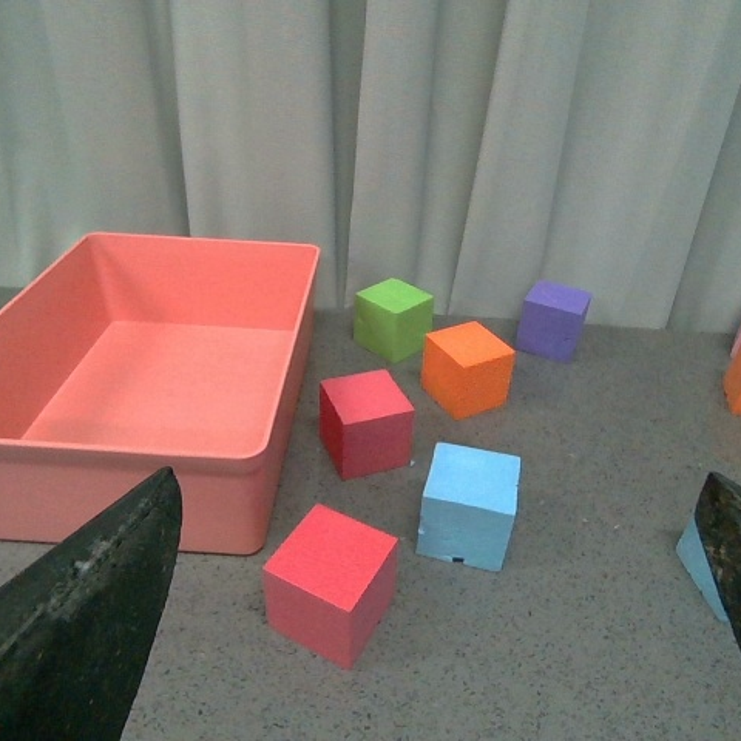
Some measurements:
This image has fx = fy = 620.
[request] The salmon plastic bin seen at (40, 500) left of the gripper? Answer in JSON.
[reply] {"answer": true}
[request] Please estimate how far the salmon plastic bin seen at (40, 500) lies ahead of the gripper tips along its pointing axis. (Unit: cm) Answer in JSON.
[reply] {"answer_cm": 22.8}
